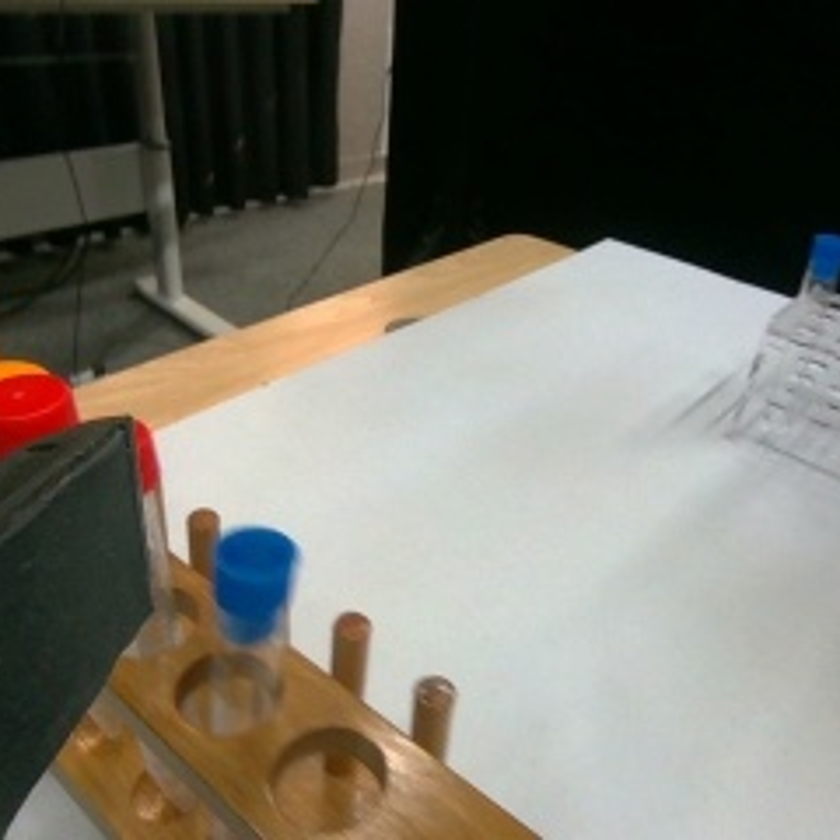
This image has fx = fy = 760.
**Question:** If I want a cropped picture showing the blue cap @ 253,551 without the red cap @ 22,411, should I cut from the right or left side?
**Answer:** Left.

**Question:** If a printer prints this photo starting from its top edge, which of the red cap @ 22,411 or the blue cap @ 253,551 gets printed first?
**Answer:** The red cap.

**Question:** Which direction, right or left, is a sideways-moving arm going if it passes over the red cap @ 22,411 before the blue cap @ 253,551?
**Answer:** Right.

